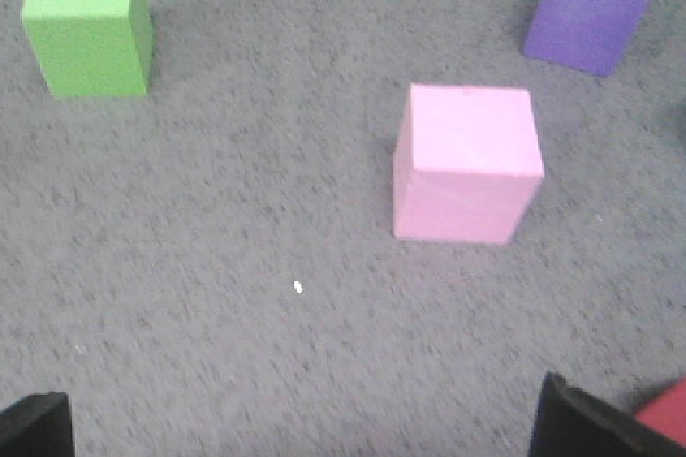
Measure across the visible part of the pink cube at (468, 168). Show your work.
Actual size ≈ 8.0 cm
Endpoints: (465, 240), (472, 87)
Size in pixels = sqrt((472 - 465)^2 + (240 - 87)^2) = 153 px
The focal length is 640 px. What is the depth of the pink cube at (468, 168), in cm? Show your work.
Depth = focal length * actual size / size in pixels = 640 * 8.0 / 153 = 33.5 cm
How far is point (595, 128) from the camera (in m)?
0.405
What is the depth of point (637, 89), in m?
0.424
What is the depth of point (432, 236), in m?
0.353
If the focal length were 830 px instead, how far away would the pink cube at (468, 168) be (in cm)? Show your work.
Depth = focal length * actual size / size in pixels = 830 * 8.0 / 153 = 43.4 cm
